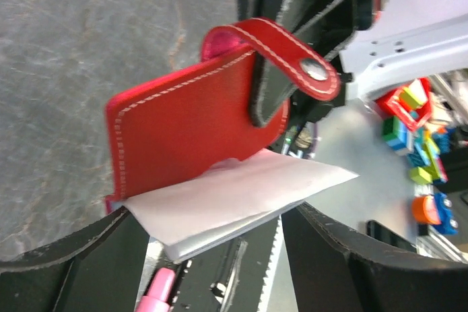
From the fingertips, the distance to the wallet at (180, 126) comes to 2 in.
